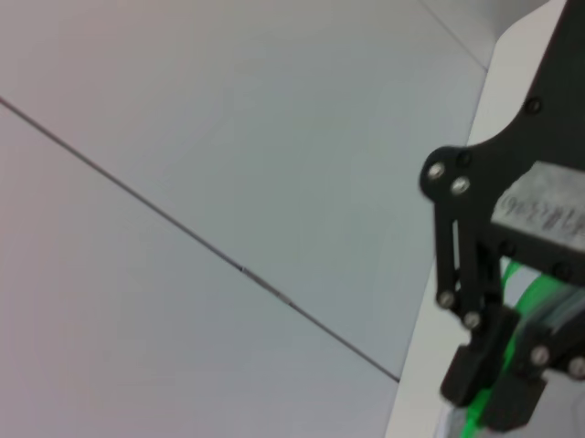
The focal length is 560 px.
ok so pixel <71, 170> and pixel <305, 282>, which one is further away from the camera in this shot

Pixel <305, 282>.

Going by depth from the camera, is pixel <292, 145> the nearer one relative to pixel <427, 120>?

Yes.

Now find how far pixel <292, 145> is from pixel <422, 38>.

Roughly 218 mm.

For the log: distance between pixel <365, 100> and pixel <71, 170>?

Roughly 269 mm.

How far away from the viewer does pixel <345, 276> sit?

Roughly 453 mm.

